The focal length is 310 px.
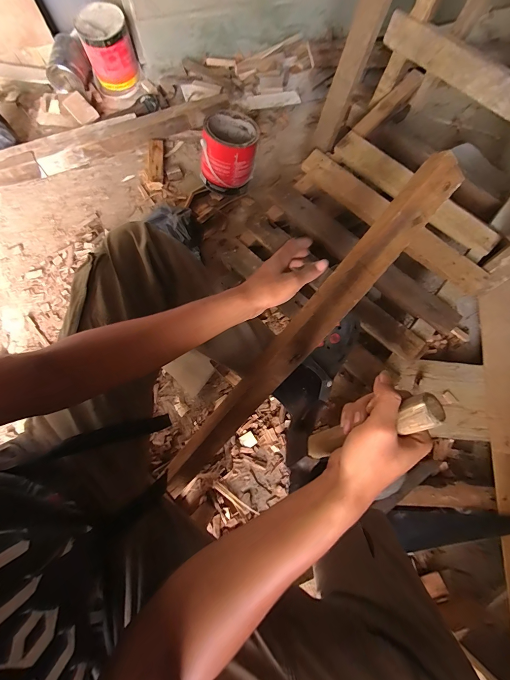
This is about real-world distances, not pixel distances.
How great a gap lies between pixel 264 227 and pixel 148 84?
781mm

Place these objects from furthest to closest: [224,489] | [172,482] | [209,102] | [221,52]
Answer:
[221,52], [209,102], [224,489], [172,482]

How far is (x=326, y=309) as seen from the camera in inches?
20.88

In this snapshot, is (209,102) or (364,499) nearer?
(364,499)

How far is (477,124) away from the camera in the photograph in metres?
1.078

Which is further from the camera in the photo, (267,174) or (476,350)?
(267,174)

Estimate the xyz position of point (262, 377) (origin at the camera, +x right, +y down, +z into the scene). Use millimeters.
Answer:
(13, 67, 554)

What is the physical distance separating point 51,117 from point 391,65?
3.411 feet

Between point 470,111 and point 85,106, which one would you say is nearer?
point 85,106

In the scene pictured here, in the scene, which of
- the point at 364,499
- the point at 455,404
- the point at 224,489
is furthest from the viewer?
the point at 455,404

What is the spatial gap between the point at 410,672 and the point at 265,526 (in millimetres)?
174

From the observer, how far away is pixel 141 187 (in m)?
0.933

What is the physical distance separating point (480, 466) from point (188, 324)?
78.3 cm

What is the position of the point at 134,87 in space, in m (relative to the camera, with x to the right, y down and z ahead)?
(-0.420, -0.882, 1.053)

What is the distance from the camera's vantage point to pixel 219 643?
279 mm

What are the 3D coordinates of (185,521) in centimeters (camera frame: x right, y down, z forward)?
(-10.1, 26.2, 44.8)

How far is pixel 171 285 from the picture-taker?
0.505m

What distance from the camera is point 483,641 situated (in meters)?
0.605

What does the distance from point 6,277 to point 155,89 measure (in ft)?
2.631

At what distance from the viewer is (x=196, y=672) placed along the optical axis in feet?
0.899

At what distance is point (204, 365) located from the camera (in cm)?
76.7

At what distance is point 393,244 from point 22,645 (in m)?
0.622

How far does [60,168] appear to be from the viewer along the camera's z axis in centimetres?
93.8
